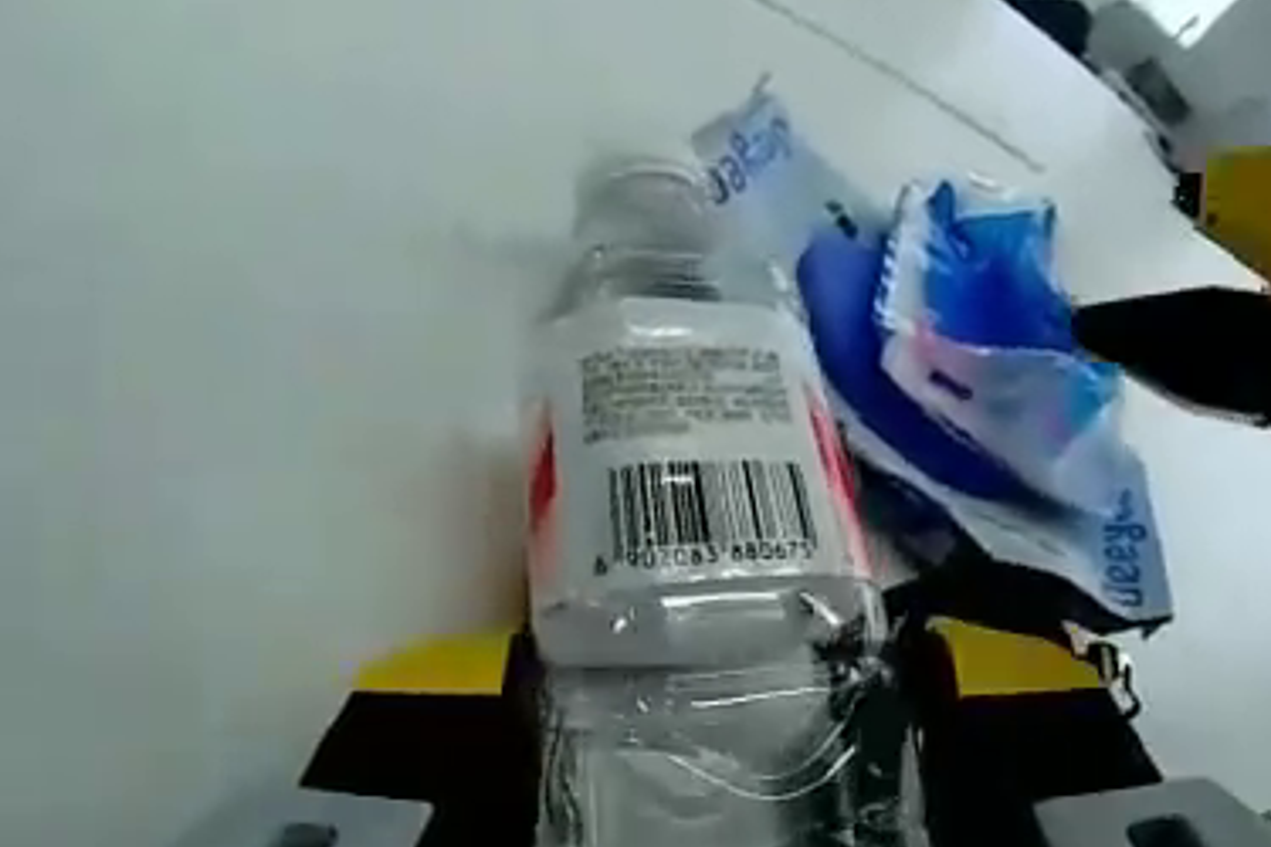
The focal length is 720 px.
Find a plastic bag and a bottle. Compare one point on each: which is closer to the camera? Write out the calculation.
Plastic bag: pixel (971, 306), depth ≈ 23.9 cm
Bottle: pixel (693, 509), depth ≈ 9.7 cm
Depths: 9.7 < 23.9
Answer: bottle
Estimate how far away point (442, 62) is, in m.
0.21
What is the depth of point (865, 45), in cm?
43.2
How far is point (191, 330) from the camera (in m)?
0.12
